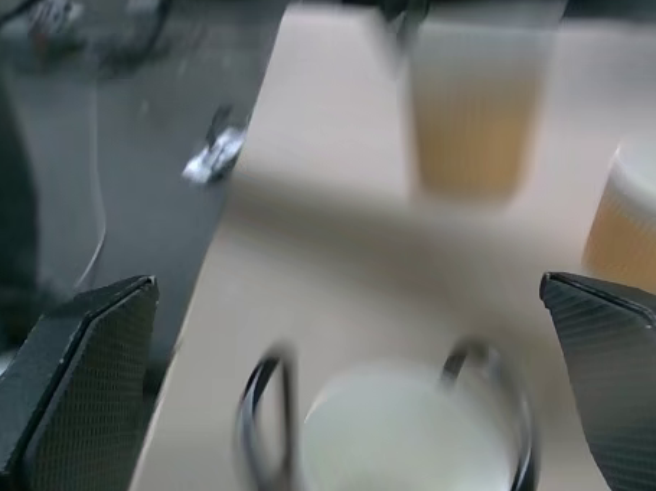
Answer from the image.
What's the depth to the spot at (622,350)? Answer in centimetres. 8.2
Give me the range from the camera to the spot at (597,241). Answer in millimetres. 376
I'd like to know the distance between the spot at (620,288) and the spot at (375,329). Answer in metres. 0.258
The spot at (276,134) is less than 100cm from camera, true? yes
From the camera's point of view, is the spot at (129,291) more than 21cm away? no
